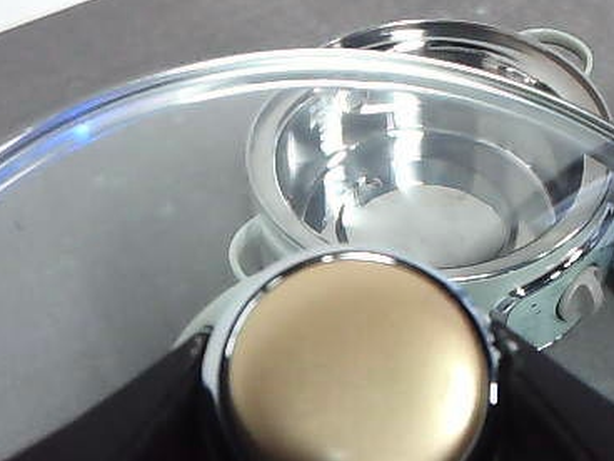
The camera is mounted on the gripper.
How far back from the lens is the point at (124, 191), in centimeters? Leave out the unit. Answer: 57.6
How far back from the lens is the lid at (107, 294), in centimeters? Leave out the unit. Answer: 57.8
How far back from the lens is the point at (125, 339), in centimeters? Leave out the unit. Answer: 56.7
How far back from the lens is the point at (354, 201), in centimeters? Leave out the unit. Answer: 47.8
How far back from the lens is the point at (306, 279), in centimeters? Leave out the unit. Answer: 11.5
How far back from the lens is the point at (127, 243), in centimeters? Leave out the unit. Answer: 58.7
